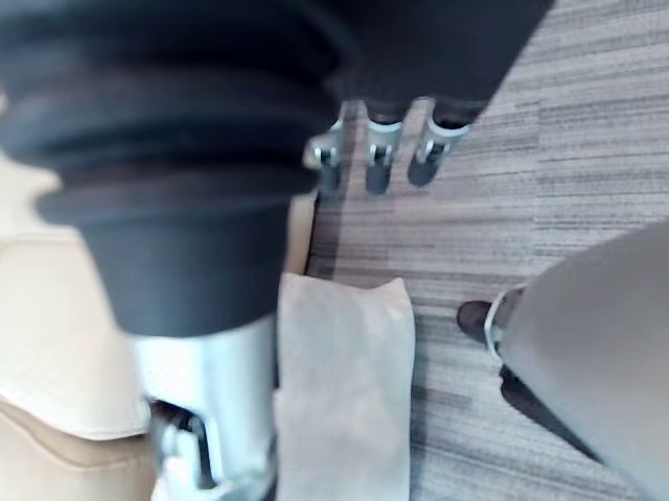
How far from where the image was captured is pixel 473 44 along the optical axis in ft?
0.221

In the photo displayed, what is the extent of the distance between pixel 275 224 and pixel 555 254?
552 millimetres

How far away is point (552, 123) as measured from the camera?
1.716ft

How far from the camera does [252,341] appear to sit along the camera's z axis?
0.204ft

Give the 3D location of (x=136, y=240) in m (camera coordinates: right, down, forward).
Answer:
(-0.029, -0.003, 0.049)

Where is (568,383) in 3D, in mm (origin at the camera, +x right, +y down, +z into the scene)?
(55, 28, 71)

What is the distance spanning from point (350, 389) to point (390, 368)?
94 millimetres

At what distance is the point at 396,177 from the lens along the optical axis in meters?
0.640

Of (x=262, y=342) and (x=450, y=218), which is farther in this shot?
(x=450, y=218)

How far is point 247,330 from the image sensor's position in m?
0.061

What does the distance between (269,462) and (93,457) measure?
36.9 cm

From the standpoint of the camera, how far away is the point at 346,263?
64.1cm

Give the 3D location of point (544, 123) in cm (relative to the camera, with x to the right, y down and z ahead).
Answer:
(36.9, -23.6, 53.0)

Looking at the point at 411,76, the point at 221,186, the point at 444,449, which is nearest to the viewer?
the point at 221,186

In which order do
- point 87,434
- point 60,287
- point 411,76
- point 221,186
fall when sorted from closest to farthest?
1. point 221,186
2. point 411,76
3. point 87,434
4. point 60,287

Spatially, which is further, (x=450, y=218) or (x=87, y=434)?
(x=450, y=218)

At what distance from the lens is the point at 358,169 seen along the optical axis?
69.0cm

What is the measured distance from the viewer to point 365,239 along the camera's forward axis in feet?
2.084

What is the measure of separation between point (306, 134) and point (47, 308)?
18.83 inches

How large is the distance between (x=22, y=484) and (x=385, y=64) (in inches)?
19.42

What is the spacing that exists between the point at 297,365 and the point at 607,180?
0.529m

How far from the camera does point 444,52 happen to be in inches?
2.76

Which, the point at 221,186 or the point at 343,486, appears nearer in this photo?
the point at 221,186
